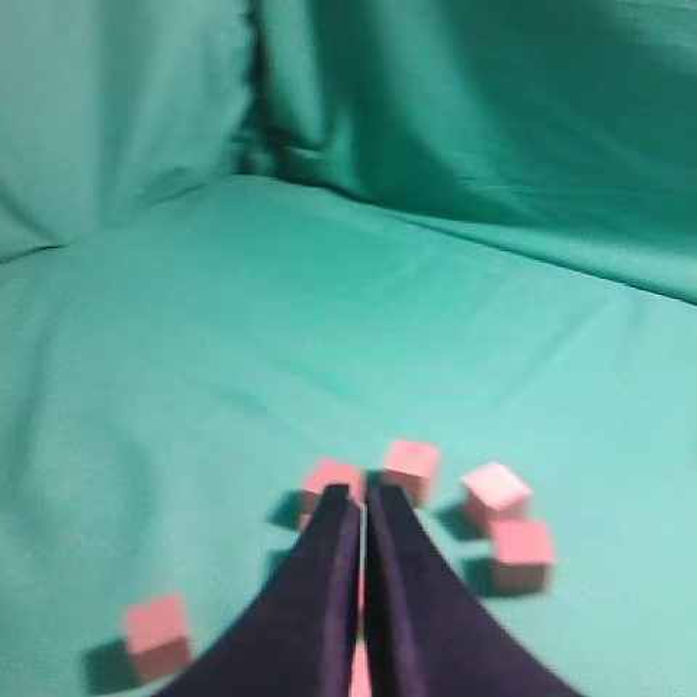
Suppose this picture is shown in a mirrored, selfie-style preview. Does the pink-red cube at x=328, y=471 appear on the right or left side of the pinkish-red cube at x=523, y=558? right
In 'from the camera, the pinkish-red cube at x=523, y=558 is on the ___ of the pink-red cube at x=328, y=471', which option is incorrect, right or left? left
